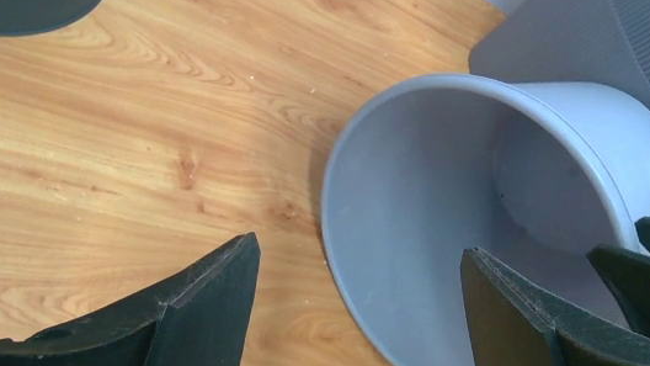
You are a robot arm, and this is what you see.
1. To center the gripper on the large grey-blue plastic bin at (641, 16), go left or right?
right
2. Say the depth of the large grey-blue plastic bin at (641, 16).
0.440 meters
